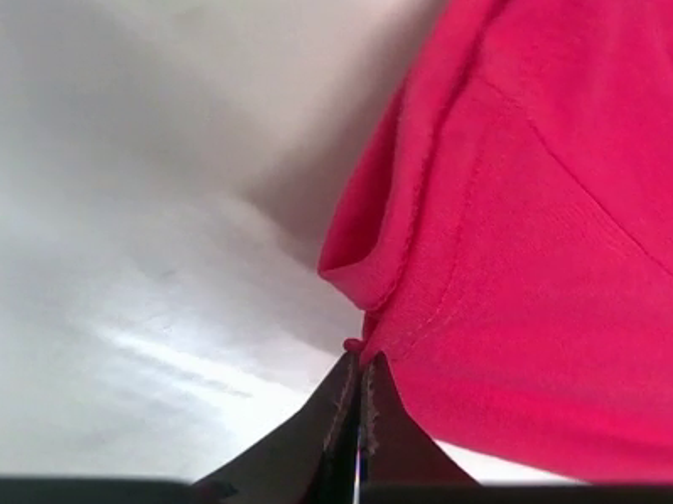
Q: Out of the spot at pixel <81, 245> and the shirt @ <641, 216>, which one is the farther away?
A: The shirt @ <641, 216> lies farther out.
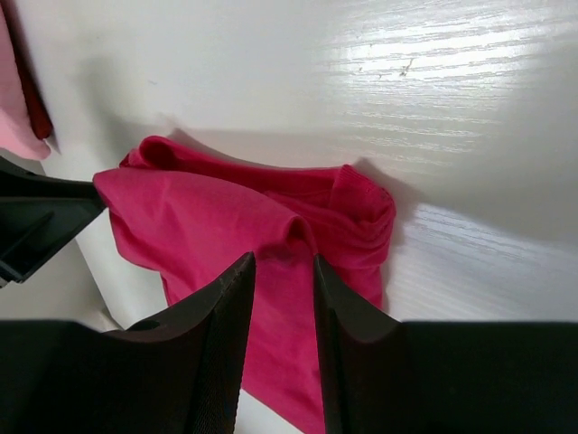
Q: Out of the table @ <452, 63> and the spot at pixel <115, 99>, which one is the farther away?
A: The spot at pixel <115, 99> lies farther out.
